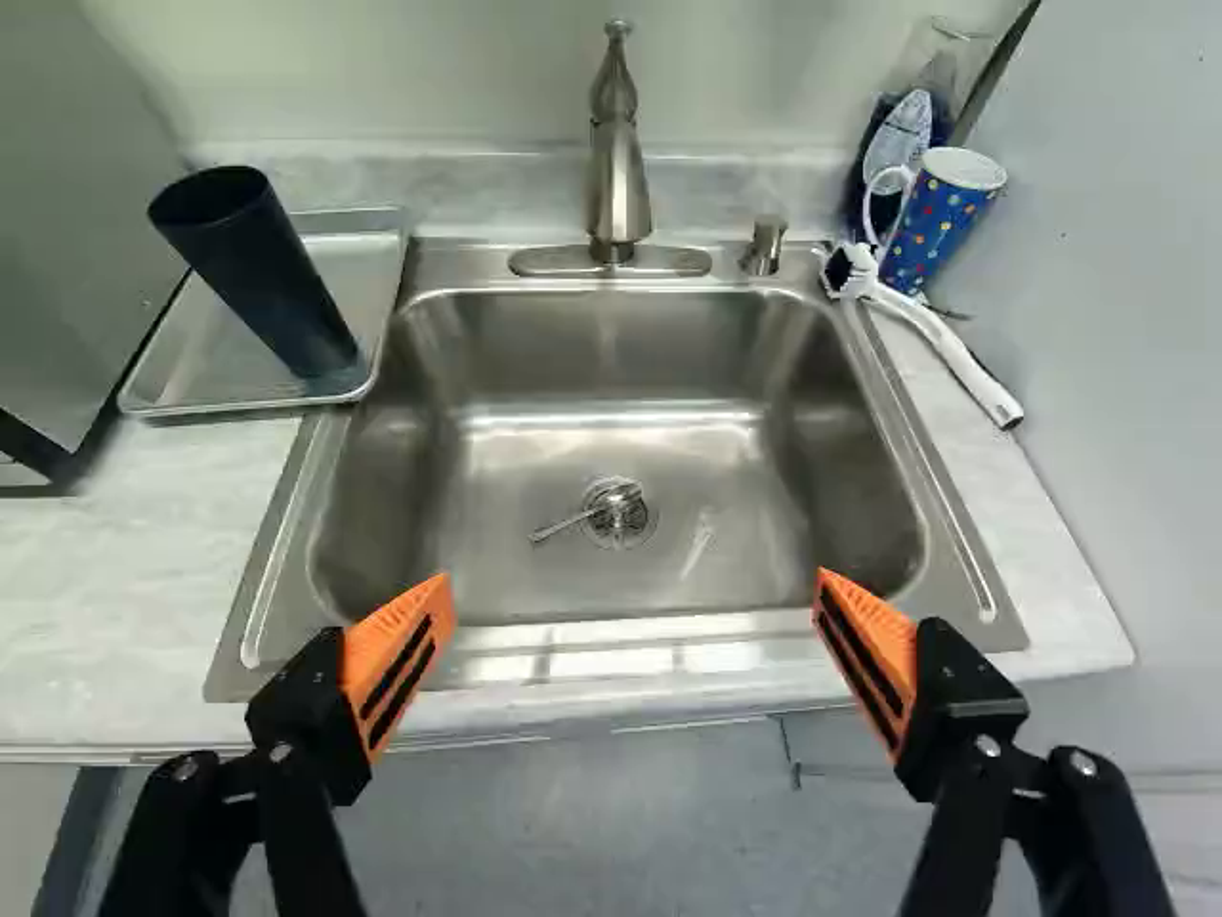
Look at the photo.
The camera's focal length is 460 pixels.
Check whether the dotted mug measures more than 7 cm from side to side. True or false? true
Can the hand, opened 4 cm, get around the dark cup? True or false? false
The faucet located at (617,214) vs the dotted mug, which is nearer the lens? the faucet
